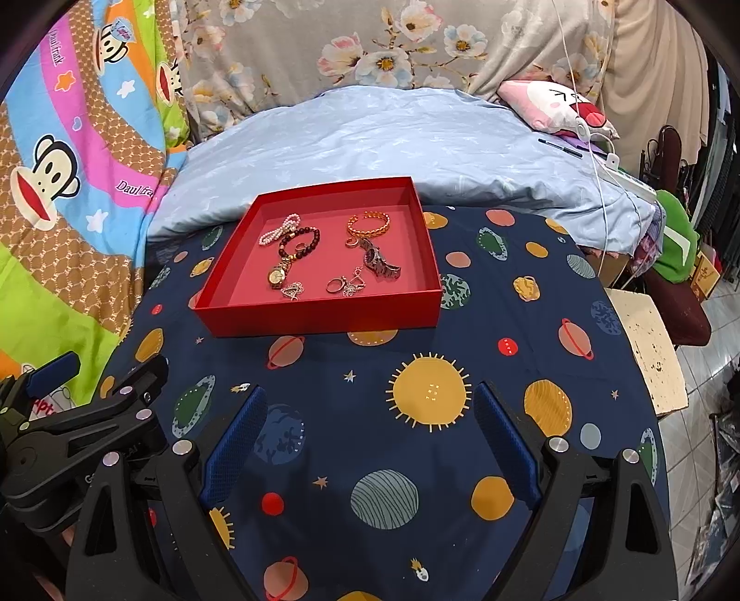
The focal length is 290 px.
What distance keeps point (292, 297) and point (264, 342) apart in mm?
63

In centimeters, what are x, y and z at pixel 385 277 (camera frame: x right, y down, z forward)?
(1.5, -3.8, 32.0)

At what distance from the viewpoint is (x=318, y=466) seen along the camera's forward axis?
196 millimetres

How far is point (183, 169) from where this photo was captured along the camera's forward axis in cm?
62.1

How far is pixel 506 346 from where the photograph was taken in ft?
0.817

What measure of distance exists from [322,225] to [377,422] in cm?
29.5

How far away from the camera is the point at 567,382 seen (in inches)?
8.52

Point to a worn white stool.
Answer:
[656, 351]

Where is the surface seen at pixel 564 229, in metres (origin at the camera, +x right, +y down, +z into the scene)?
(0.316, -0.135, 0.379)

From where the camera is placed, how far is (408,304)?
0.244 metres

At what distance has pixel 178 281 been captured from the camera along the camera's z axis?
36.5cm

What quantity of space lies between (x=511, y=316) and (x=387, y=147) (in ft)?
1.436

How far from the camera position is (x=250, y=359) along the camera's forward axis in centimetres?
26.4

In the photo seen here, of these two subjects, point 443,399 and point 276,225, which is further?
point 276,225

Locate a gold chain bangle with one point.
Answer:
[368,223]

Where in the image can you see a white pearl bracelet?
(280, 230)

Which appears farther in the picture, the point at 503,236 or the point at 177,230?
the point at 177,230

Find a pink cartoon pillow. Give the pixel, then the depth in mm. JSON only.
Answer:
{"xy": [555, 108], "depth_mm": 601}

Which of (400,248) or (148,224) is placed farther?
(148,224)

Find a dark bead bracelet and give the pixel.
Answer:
[299, 243]

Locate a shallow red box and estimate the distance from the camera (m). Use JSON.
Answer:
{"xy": [319, 318], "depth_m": 0.259}

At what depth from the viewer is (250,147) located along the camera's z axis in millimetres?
633

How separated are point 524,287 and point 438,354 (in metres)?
0.140
